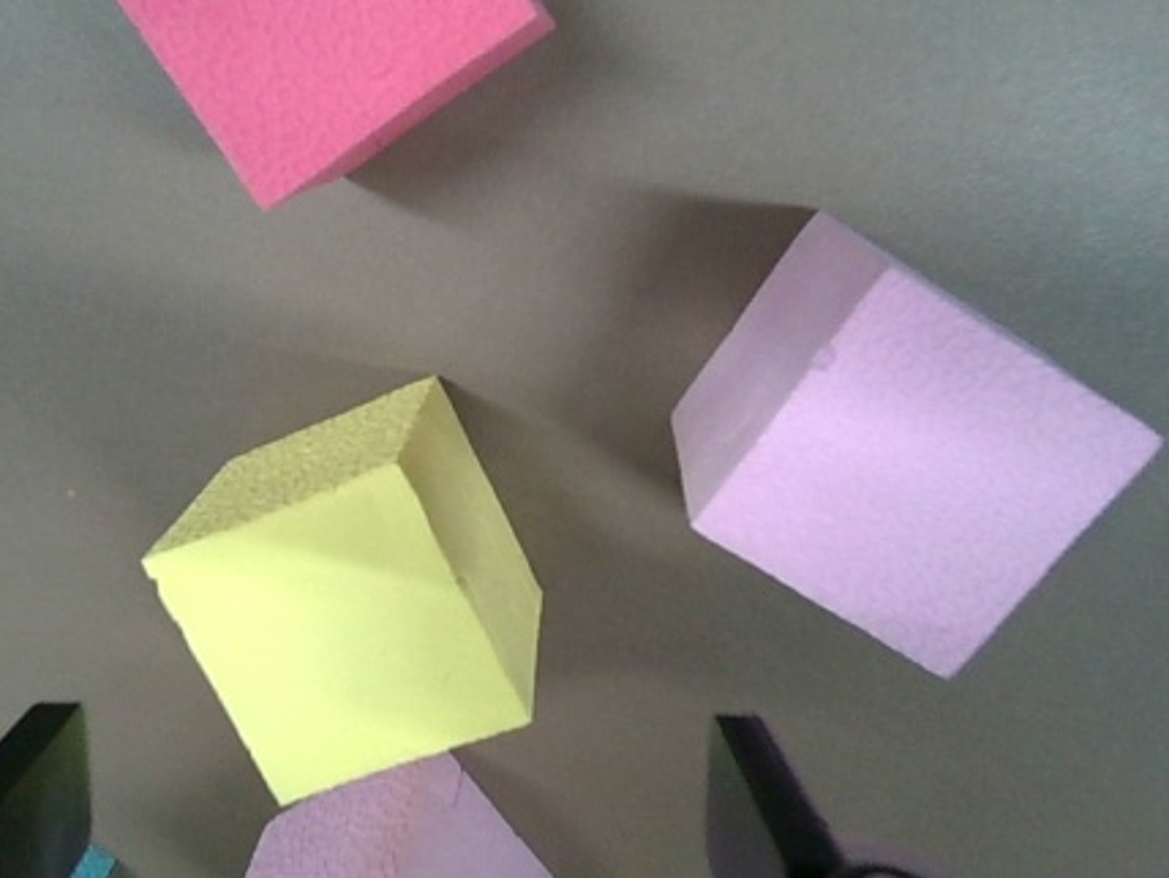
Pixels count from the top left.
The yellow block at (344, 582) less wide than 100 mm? yes
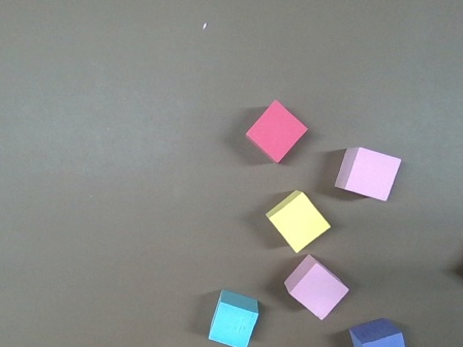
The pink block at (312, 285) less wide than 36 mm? no
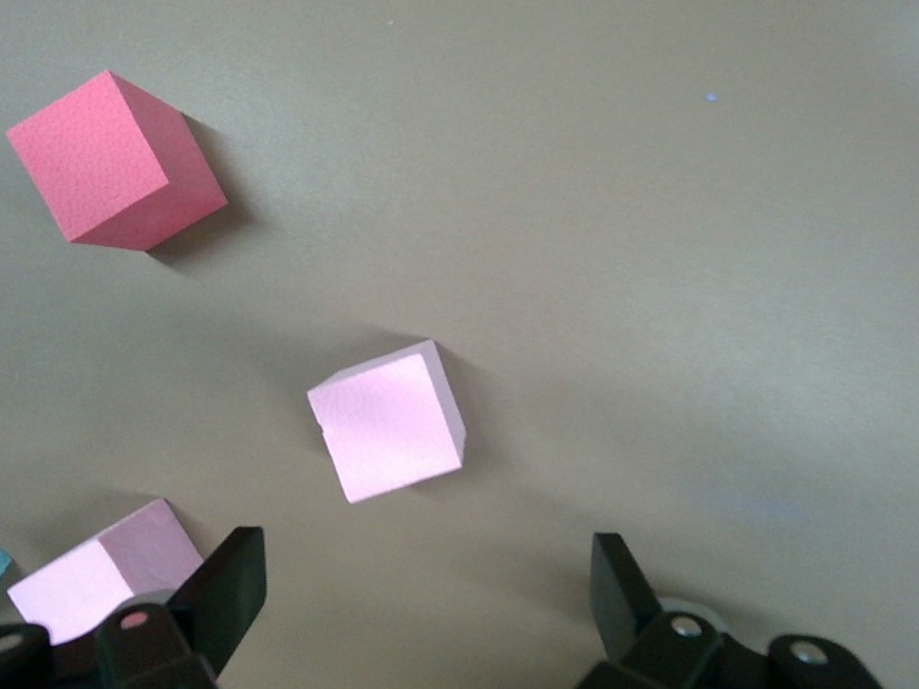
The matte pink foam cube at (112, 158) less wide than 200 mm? yes
